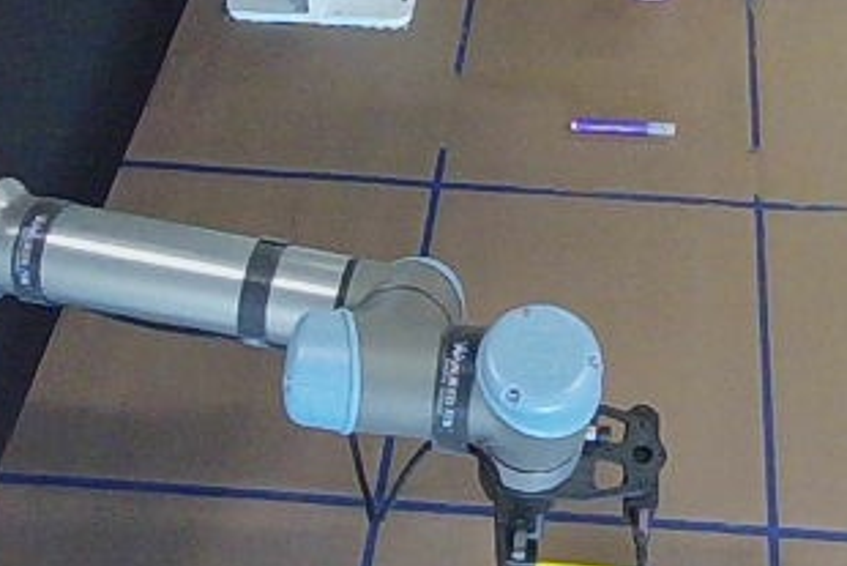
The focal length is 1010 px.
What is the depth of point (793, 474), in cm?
103.8
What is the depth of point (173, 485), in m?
1.033
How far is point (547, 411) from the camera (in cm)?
58.5
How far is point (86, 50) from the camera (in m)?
1.356
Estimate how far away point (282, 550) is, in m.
0.997
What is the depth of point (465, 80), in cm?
135.2
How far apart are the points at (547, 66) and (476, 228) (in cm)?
27.4
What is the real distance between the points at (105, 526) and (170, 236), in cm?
43.5
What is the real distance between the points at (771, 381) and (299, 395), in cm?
62.7
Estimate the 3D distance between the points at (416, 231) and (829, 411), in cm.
52.0
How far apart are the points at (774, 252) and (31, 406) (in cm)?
84.2
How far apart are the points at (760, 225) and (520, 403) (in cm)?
69.4
